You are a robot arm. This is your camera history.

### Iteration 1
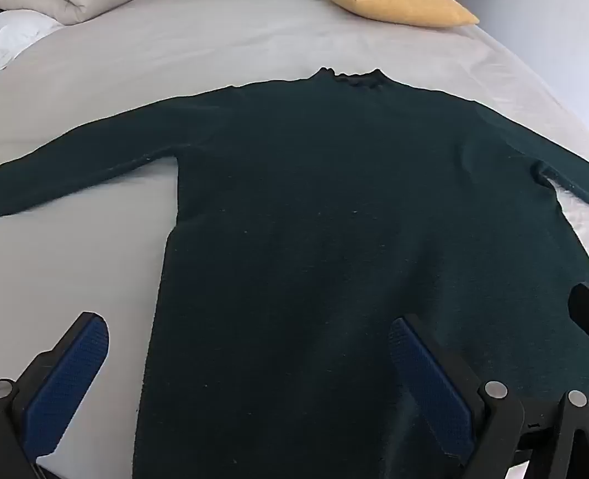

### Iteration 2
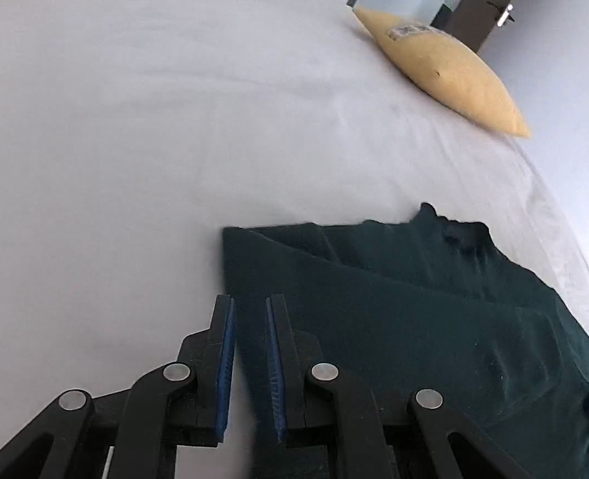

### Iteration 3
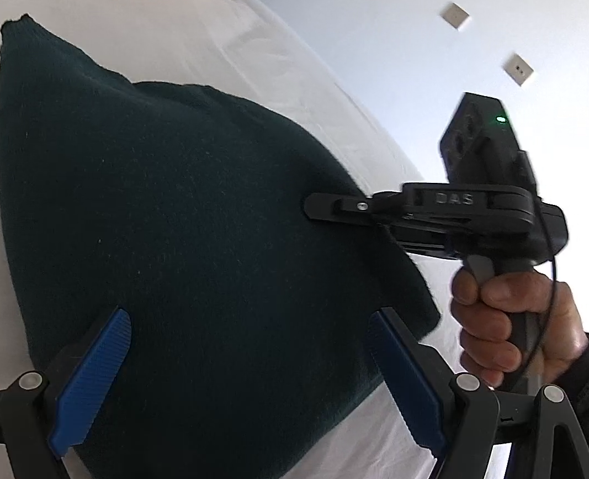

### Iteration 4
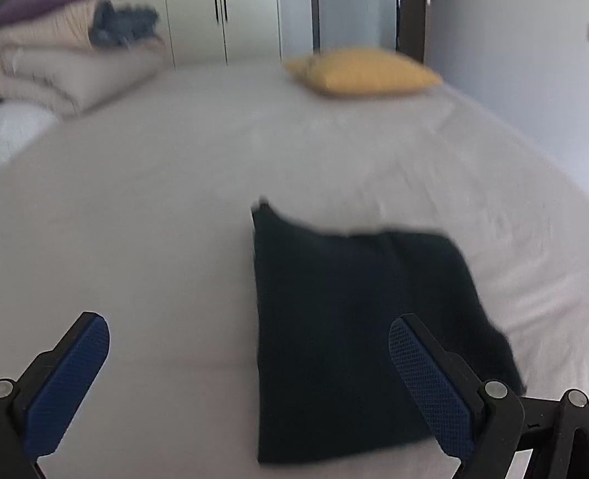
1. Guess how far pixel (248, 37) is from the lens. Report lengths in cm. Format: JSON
{"result_cm": 192.8}
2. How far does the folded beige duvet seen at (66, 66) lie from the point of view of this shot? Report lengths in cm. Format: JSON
{"result_cm": 82.6}
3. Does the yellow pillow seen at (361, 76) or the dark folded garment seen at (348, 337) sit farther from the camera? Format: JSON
{"result": "yellow pillow"}
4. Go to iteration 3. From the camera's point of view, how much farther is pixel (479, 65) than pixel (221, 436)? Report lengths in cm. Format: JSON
{"result_cm": 93.9}
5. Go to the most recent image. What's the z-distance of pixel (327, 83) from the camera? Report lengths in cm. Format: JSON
{"result_cm": 92.8}
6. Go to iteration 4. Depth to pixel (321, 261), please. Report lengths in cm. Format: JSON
{"result_cm": 44.7}
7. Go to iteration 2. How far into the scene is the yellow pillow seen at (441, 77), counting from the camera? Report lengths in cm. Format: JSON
{"result_cm": 65.2}
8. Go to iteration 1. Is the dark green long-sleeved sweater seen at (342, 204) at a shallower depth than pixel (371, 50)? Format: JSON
{"result": true}
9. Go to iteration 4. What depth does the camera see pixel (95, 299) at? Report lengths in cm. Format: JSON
{"result_cm": 41.2}
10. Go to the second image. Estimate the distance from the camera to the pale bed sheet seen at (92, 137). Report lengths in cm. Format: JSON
{"result_cm": 23.6}
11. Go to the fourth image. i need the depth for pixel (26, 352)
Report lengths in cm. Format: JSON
{"result_cm": 33.0}
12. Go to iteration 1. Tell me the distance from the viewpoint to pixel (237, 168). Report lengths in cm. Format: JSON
{"result_cm": 39.0}
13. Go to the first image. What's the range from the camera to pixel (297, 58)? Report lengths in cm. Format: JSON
{"result_cm": 63.6}
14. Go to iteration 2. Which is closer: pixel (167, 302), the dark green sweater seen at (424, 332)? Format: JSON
{"result": "pixel (167, 302)"}
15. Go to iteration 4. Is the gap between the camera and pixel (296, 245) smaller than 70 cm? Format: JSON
{"result": true}
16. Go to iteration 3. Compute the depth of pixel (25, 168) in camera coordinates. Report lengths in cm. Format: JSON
{"result_cm": 12.2}
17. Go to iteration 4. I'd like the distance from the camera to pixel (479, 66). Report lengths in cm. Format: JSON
{"result_cm": 174.3}
